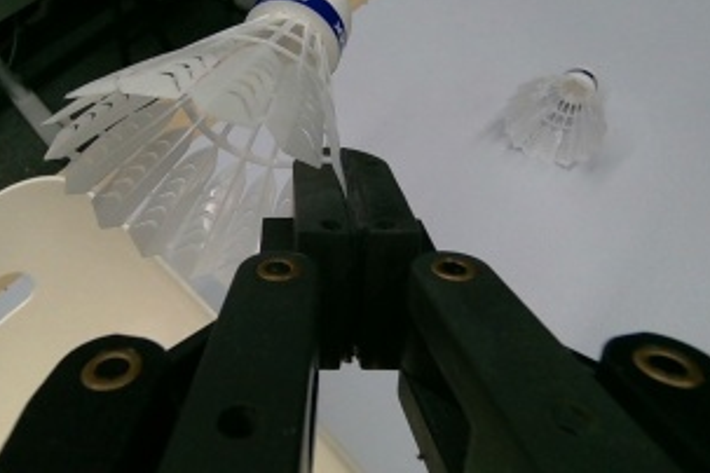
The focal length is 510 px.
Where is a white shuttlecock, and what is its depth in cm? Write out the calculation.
Pixel: (556, 118)
Endpoints: (509, 134), (602, 109)
Size in the image = √((602 - 509)² + (134 - 109)²) = 96 px
True size ≈ 6.6 cm
Distance = focal length · true size / size in the image = 510 · 6.6 / 96 = 35.1 cm
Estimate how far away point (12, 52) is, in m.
1.641
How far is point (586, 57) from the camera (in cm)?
40.4
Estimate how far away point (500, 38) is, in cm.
43.4
